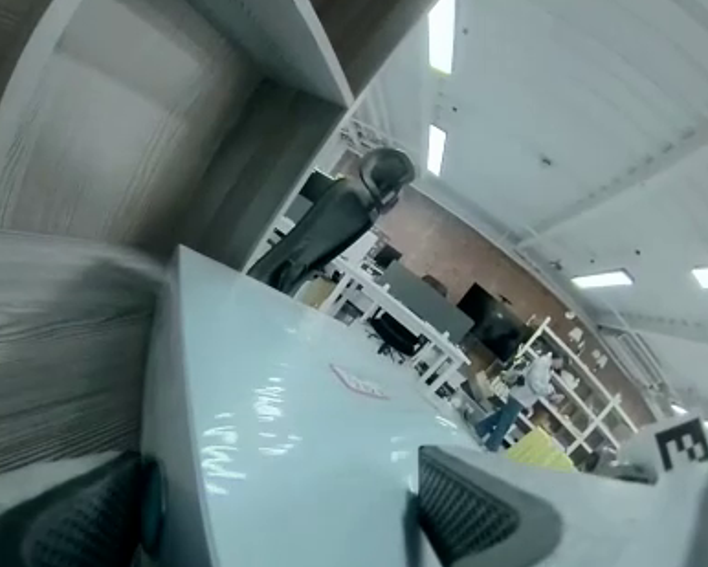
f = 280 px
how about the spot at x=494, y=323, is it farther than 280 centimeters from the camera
yes
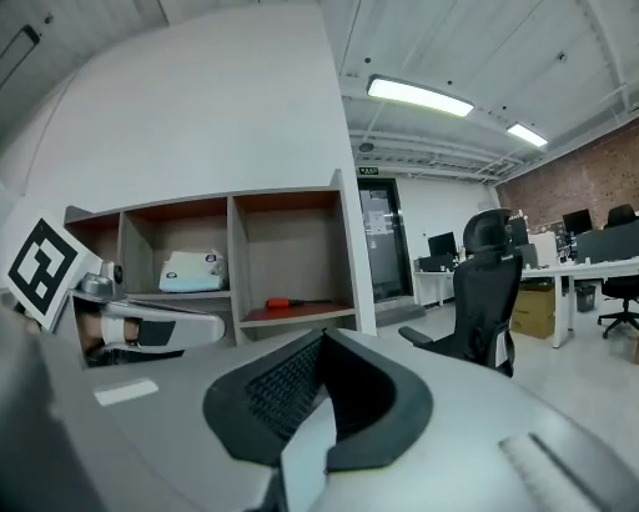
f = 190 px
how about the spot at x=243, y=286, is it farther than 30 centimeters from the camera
yes
